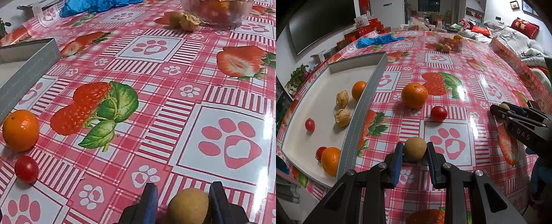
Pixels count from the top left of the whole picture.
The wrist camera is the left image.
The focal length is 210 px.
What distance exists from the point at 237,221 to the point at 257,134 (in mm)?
90

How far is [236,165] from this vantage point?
0.127 m

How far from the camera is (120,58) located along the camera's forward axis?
0.263 meters

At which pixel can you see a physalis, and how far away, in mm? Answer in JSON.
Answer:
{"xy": [184, 20], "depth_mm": 276}

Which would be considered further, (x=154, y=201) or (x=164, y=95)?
(x=164, y=95)

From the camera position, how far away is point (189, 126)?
159 mm

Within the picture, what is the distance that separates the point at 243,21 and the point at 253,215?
0.331 meters

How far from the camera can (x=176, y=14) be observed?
0.296 metres

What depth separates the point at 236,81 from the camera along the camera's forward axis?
0.189 m

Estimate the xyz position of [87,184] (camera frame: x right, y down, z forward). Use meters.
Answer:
(-0.038, 0.051, 0.141)

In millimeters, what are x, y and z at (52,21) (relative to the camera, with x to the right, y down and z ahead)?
(-242, -247, 493)

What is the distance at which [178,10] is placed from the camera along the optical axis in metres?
0.377

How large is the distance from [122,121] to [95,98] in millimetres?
51

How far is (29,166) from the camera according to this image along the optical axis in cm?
14.5

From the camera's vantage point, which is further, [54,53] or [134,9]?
[134,9]

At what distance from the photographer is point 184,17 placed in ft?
0.908

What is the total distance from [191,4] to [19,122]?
10.86 inches
